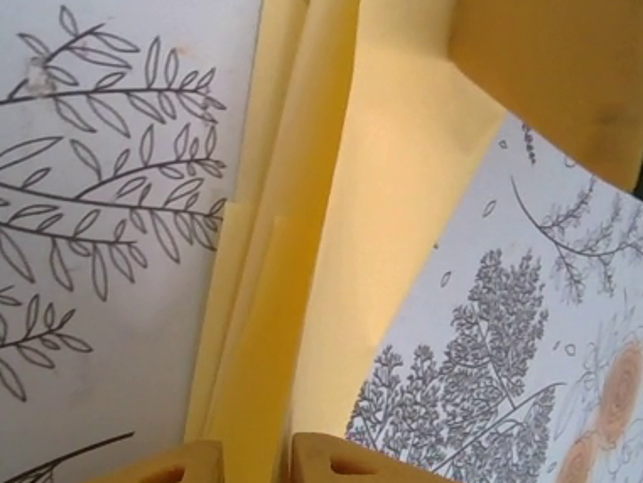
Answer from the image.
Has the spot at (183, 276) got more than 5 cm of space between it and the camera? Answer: Yes
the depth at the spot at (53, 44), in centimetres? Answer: 7.3 cm
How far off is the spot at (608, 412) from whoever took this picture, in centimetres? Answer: 24.6 cm
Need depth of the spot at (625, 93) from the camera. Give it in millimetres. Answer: 80 mm
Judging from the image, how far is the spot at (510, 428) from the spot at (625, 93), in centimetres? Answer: 12.7 cm
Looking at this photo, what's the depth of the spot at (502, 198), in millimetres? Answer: 161 mm
